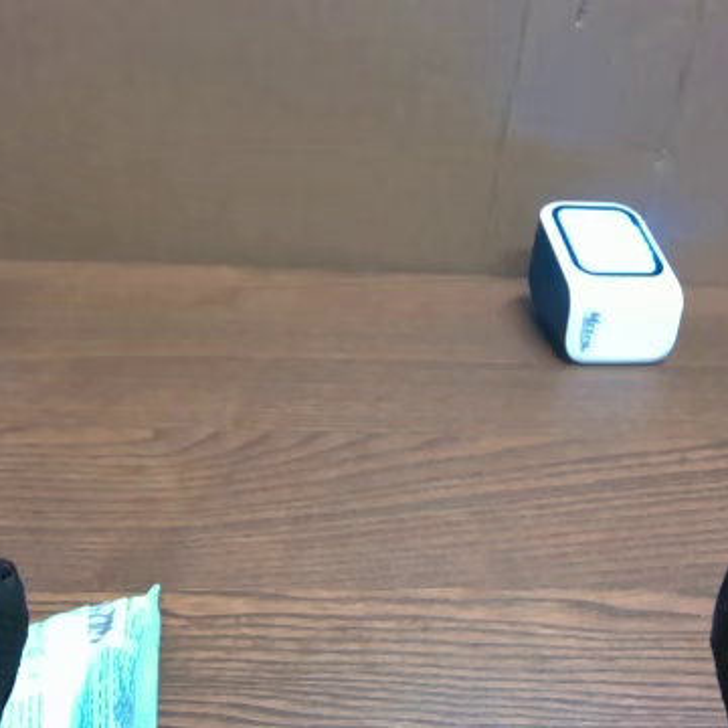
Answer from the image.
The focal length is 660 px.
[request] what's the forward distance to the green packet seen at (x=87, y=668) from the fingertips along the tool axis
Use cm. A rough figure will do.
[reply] 9
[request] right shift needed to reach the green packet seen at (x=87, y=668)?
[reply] no
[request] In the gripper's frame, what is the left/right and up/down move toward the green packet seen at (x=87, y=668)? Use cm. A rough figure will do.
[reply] left by 9 / down by 12
